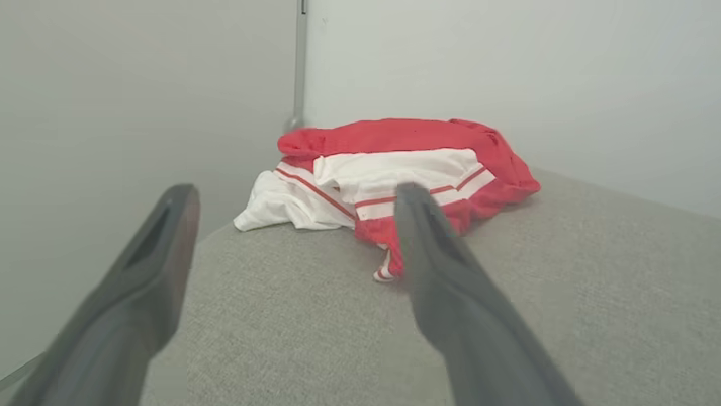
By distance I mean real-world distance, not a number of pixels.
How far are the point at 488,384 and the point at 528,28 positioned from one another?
0.72 meters

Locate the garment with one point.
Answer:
(392,176)

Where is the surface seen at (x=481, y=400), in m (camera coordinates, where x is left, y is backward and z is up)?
(-0.015, -0.066, -0.025)

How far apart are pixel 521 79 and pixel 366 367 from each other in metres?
0.56

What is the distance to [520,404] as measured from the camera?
62 mm

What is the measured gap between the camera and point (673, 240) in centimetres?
43.3

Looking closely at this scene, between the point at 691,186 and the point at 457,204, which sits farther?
the point at 691,186

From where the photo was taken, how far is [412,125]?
19.41 inches

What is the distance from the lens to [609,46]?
2.162 feet

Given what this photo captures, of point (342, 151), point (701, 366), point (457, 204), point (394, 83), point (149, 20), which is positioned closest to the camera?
point (701, 366)

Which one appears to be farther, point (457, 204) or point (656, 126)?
point (656, 126)

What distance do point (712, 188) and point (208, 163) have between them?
27.19 inches

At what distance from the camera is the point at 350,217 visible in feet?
1.35

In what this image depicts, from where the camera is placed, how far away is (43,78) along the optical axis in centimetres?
45.6

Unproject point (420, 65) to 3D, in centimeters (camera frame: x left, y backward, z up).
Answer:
(-9.6, -79.8, 22.3)

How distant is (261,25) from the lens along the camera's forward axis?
0.76 meters

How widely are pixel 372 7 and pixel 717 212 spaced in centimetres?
56.7

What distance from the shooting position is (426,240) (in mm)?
86
